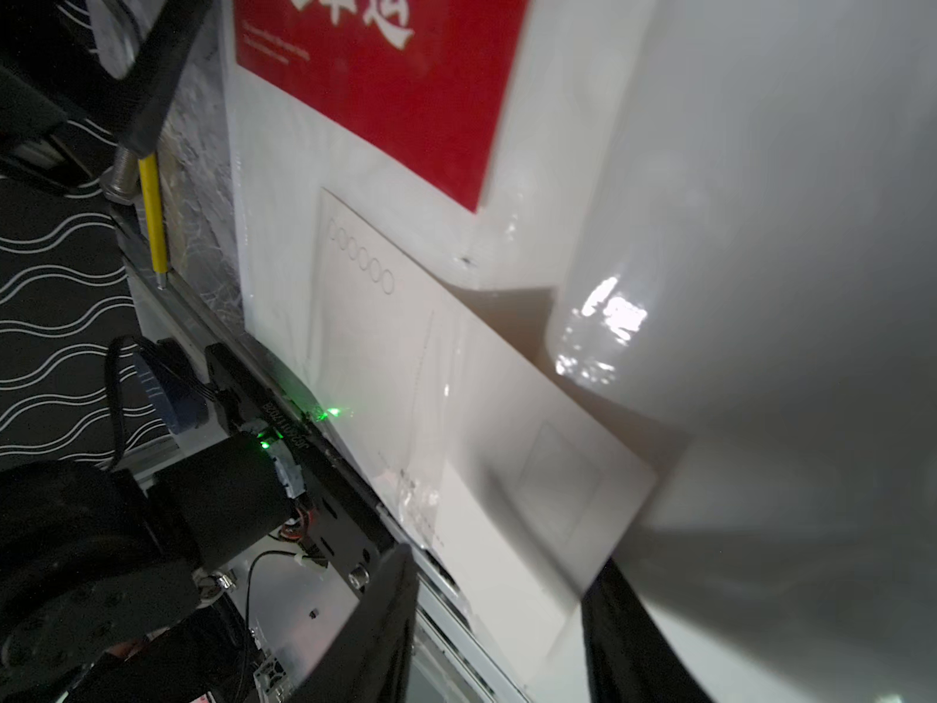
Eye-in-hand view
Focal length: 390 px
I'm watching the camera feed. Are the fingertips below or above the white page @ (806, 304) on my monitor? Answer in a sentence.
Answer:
In the picture, the fingertips are below the white page @ (806, 304).
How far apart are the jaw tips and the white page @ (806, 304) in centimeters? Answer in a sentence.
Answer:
I estimate 8.1 centimeters.
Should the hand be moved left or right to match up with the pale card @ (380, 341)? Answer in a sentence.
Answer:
It's left for the pale card @ (380, 341).
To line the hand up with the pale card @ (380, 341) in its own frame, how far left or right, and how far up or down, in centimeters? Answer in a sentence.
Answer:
Go 4.4 centimeters left and 2.6 centimeters up.
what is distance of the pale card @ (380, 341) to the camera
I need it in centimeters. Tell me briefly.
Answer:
Somewhere near 14.0 centimeters.
